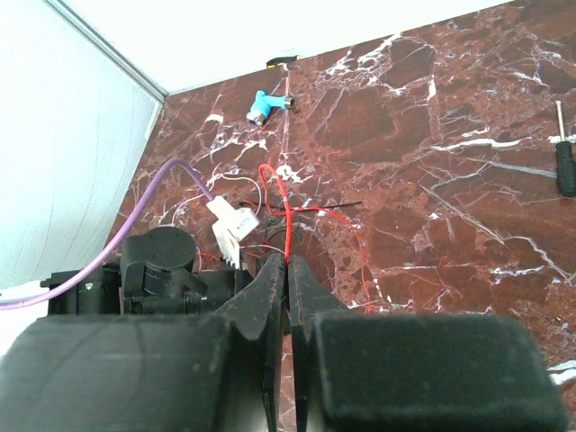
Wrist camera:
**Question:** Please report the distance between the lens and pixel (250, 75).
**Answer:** 84.2 cm

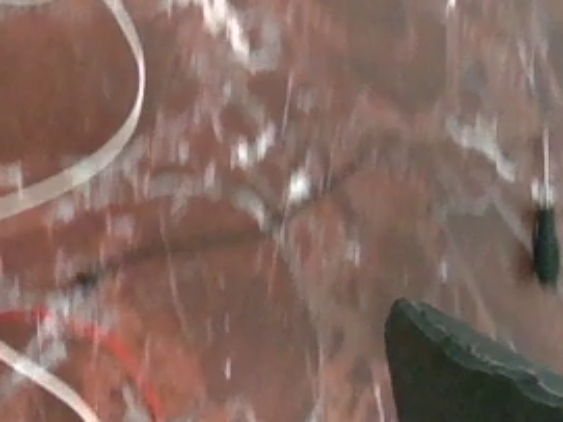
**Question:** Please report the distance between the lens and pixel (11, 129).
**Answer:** 34.9 cm

